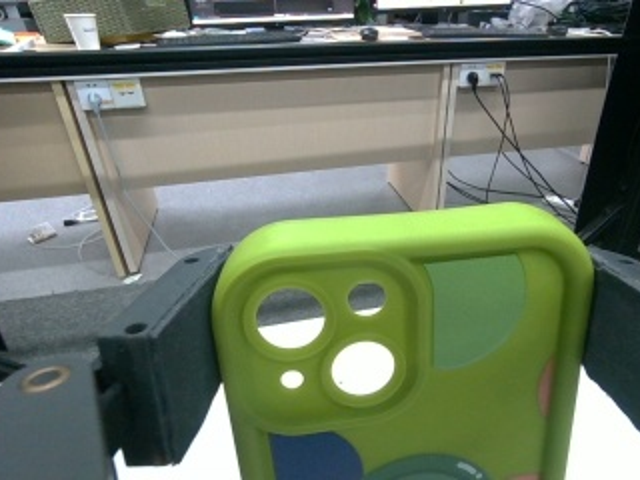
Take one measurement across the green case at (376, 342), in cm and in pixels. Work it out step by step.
True span ≈ 7.6 cm
Opposite edges: (217, 342), (583, 342)
Span in the image = 583 − 217 = 366 px
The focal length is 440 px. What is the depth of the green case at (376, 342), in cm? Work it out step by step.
Distance = focal length × true span / span in the image = 440 × 7.6 / 366 = 9.1 cm
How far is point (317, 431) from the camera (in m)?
0.09
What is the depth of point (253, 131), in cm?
147.9
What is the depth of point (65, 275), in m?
1.60
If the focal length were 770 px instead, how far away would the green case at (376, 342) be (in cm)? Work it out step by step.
Distance = focal length × true span / span in the image = 770 × 7.6 / 366 = 16.0 cm
